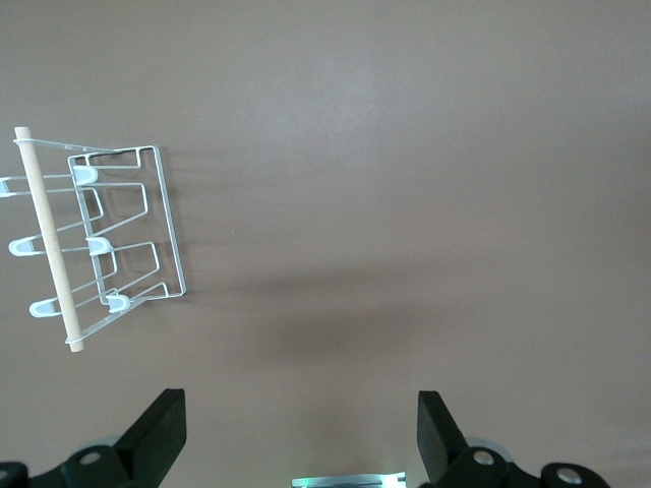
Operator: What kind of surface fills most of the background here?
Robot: It is a plain, smooth grey-brown surface with some soft shadows on it.
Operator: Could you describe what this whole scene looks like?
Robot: A white wire rack with a pale wooden rod sits at the left against a plain grey-brown surface. Two black gripper fingers reach in from the bottom corners, and a shiny pale-blue edge of something peeks in between them at the bottom.
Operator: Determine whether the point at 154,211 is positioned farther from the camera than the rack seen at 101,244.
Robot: Yes
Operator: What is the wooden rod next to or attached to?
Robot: The pale wooden rod is attached to the white wire frame.
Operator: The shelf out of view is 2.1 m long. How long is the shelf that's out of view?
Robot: 2.1 m
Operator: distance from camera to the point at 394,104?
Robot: Roughly 21.9 inches
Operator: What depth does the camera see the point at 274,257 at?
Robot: Roughly 23.7 inches
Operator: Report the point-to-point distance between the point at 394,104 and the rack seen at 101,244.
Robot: Roughly 16.5 inches
